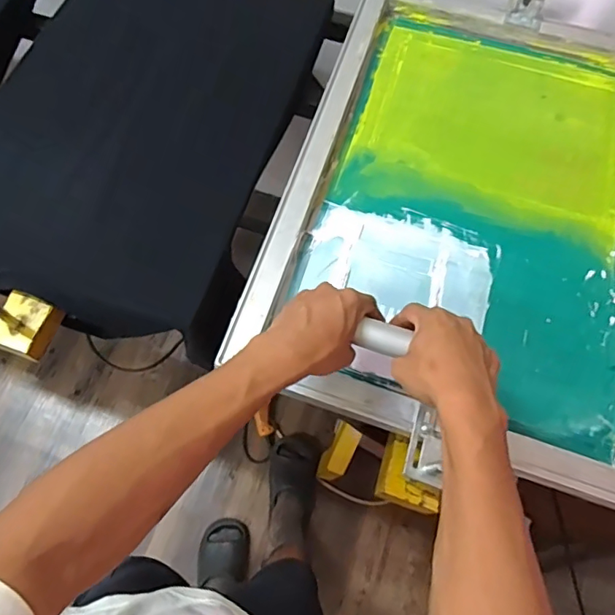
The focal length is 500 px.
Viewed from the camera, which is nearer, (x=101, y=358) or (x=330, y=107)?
(x=330, y=107)

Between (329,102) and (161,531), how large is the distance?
1082mm

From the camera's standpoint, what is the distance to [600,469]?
51.5cm

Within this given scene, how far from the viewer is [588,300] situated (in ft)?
2.046

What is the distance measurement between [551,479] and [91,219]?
1.915ft

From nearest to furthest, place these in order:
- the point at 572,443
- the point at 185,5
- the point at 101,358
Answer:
the point at 572,443
the point at 185,5
the point at 101,358

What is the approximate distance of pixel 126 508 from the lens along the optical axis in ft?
0.967

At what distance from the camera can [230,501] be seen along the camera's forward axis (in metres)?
1.281

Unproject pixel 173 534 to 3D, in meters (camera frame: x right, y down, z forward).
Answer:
(-0.344, 0.578, 1.223)

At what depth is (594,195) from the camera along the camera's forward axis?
0.698 metres

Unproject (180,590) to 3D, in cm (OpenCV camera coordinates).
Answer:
(-15.2, 33.6, 57.0)

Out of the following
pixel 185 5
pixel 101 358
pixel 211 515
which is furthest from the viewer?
pixel 101 358

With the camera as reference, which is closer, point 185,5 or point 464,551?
point 464,551

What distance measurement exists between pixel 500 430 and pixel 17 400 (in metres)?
1.369

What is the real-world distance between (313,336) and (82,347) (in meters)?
1.174

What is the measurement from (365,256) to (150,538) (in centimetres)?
100.3

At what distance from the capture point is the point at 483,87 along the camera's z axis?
0.748 metres

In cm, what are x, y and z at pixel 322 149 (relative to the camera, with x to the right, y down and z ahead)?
(1.6, -20.5, 65.4)

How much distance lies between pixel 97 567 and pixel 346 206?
49.2cm

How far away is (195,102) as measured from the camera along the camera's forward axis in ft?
2.377

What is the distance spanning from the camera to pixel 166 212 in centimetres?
63.0

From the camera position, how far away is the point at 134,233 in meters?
0.617

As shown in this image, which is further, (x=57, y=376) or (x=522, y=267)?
(x=57, y=376)
